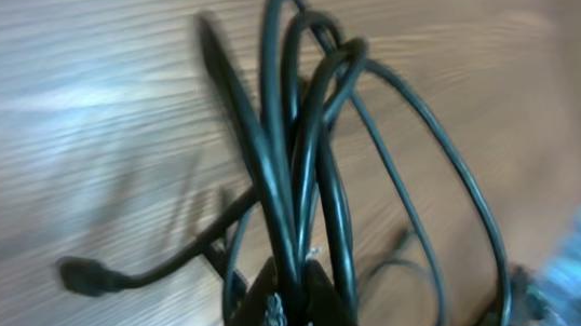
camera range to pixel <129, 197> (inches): 8.8
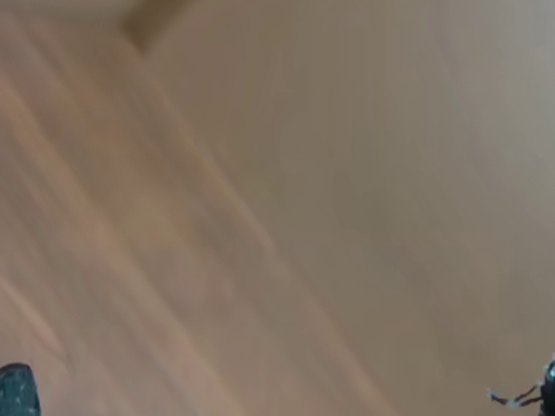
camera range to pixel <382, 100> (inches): 35.0
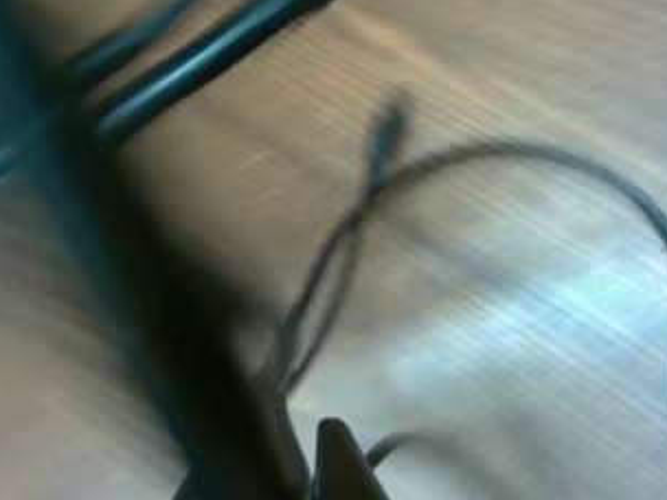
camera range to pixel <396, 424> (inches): 11.9
